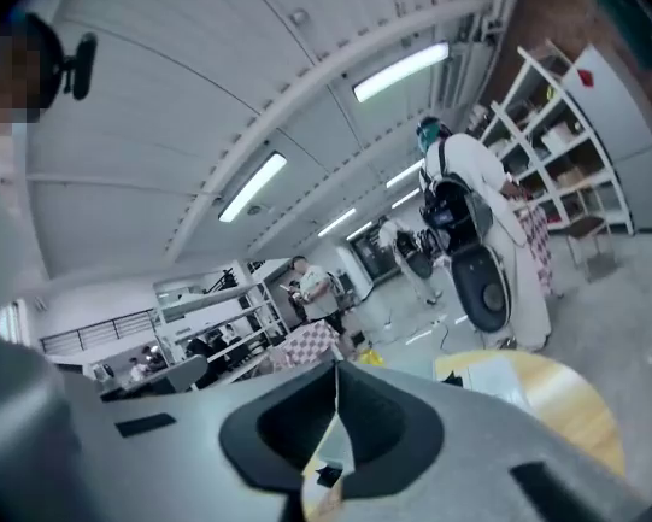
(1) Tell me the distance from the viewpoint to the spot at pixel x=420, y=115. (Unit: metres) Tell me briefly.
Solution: The spot at pixel x=420, y=115 is at a depth of 2.65 m.
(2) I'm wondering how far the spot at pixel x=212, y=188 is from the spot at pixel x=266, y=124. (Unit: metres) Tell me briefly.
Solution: distance from the spot at pixel x=266, y=124 to the spot at pixel x=212, y=188 is roughly 0.98 m
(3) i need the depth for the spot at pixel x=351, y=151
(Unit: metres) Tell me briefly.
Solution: The distance between the lens and the spot at pixel x=351, y=151 is 3.00 m.
